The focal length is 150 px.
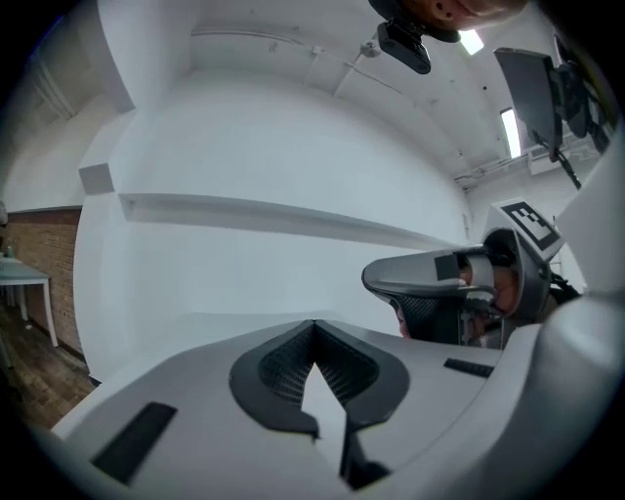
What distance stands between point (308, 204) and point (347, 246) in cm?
24.7

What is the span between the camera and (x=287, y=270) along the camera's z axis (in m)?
0.56

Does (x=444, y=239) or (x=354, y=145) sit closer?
(x=354, y=145)

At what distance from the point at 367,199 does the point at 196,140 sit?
29.47 inches

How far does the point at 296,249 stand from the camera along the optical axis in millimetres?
568

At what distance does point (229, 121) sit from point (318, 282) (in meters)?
0.77

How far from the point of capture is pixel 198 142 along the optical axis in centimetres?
40.5

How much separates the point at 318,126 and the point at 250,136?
0.31m

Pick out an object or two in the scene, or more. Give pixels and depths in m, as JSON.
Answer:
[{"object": "long ledge", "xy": [292, 220], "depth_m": 0.565}]

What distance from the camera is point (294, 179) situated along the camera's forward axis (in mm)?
512

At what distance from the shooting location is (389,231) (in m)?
0.68

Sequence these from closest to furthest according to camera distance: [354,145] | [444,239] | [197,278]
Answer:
[197,278] < [354,145] < [444,239]

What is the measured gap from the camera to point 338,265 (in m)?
0.61

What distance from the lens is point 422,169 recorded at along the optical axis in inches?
31.67

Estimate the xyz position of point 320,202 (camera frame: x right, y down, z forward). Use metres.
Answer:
(0.032, -0.175, 0.539)

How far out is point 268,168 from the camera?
48.4 cm

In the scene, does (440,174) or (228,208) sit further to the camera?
(440,174)

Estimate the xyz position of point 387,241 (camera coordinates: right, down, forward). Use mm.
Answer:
(380, -38, 700)
